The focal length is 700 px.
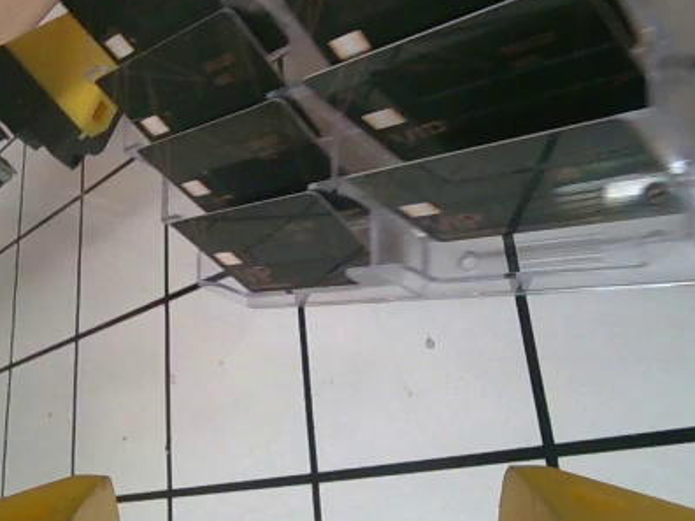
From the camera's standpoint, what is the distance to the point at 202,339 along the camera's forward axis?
341mm

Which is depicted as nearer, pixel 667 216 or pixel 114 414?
pixel 667 216

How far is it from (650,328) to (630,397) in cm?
2.0

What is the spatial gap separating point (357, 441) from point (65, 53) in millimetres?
201

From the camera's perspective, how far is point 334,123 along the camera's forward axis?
222mm

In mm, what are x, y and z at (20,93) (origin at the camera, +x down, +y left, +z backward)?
(-71, 139, -282)

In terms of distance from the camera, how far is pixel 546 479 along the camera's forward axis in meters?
0.085

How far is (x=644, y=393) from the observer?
202 millimetres

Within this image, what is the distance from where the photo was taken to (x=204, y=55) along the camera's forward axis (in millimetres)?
230

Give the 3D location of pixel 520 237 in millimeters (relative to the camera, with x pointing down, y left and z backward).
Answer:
(-8, -57, -236)

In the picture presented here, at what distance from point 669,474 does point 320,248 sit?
0.438 ft

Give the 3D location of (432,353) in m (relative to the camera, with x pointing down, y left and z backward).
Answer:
(0.033, -0.030, -0.251)

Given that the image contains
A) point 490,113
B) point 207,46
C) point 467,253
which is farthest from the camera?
point 467,253

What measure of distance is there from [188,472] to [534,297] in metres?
0.192

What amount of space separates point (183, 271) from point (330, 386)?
0.124 m

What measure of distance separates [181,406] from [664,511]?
0.293 metres

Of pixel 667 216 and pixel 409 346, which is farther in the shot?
pixel 409 346

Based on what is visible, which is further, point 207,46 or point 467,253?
point 467,253

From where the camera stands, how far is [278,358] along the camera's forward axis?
30.3 centimetres

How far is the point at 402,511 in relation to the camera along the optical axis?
0.809 feet

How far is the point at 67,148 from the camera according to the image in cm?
28.3

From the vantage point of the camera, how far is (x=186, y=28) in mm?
228

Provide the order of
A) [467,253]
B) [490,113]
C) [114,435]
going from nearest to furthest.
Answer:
[490,113] → [467,253] → [114,435]
